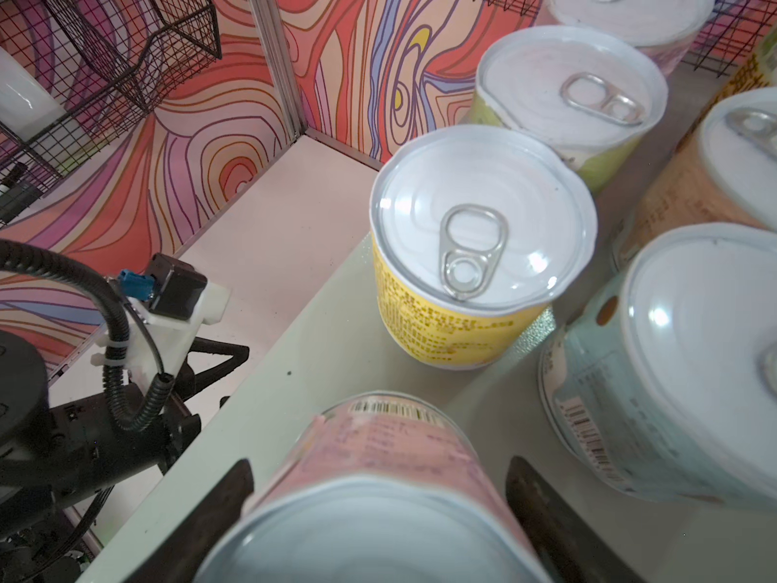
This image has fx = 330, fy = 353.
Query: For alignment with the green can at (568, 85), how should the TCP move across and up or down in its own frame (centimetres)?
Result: 8.5 cm to the right / 9.8 cm up
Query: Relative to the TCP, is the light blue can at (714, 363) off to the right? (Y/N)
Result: Y
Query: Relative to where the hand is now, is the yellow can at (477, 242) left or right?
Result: Right
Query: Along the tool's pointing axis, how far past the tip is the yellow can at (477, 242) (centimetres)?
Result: 4.2 cm
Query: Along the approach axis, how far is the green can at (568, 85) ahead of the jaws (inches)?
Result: 3.8 in
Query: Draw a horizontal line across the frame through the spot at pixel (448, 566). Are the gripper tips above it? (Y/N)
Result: Y
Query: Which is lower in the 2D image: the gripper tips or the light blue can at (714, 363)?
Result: The gripper tips
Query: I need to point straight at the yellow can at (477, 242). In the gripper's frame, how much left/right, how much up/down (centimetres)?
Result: 3.6 cm to the right / 5.2 cm up
